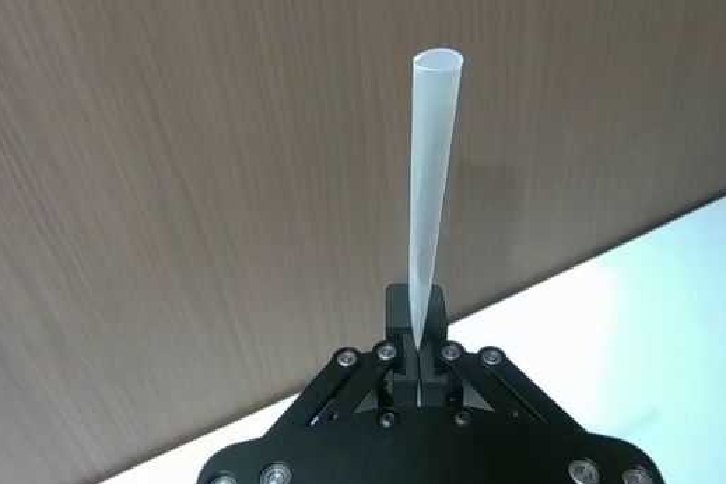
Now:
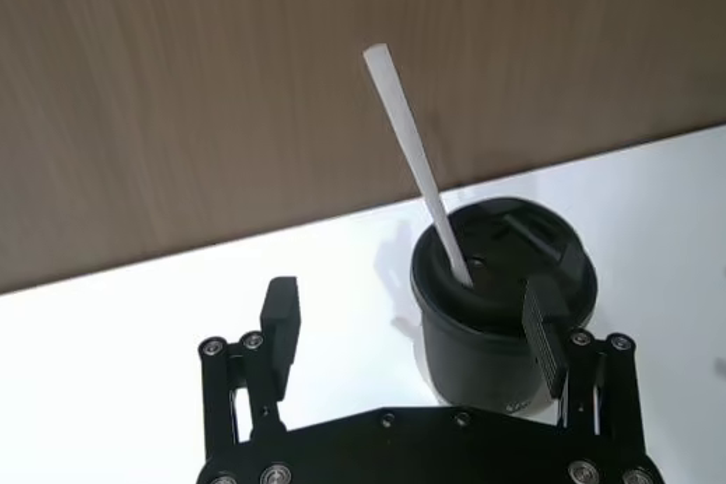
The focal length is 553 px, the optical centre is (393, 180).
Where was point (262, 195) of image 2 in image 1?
[218, 387]
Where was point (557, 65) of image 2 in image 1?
[502, 208]
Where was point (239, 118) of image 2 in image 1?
[184, 324]
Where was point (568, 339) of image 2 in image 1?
on the gripper
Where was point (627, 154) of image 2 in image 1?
[587, 273]
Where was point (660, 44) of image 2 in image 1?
[601, 168]
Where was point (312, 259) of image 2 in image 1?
hidden
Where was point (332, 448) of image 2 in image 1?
on the gripper
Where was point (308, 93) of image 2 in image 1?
[252, 286]
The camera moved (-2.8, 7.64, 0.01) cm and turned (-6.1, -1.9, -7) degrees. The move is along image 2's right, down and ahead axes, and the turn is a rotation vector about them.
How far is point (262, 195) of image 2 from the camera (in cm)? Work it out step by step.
In image 1: (218, 387)
Lens distortion: small
Without the rotation = (218, 387) rotated by (6.1, 1.9, 7) degrees = (224, 300)
Shift in y = 300 − 195 = 105 px
Pixels from centre = 300 − 180 = 120 px
Depth = (focal length × move down − pixels from centre × move ahead) / shift = (553 × 7.64 − 120 × 0.01) / 105 = (4224.92 − 1.2) / 105 = 4223.72 / 105 = 40.2 cm
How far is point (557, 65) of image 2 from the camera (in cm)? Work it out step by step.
In image 1: (502, 208)
Lens distortion: small
Without the rotation = (502, 208) rotated by (6.1, 1.9, 7) degrees = (520, 163)
Shift in y = 163 − 65 = 98 px
Pixels from centre = 163 − 180 = -17 px
Depth = (focal length × move down − pixels from centre × move ahead) / shift = (553 × 7.64 − (-17) × 0.01) / 98 = (4224.92 − (-0.17)) / 98 = 4225.09 / 98 = 43.1 cm
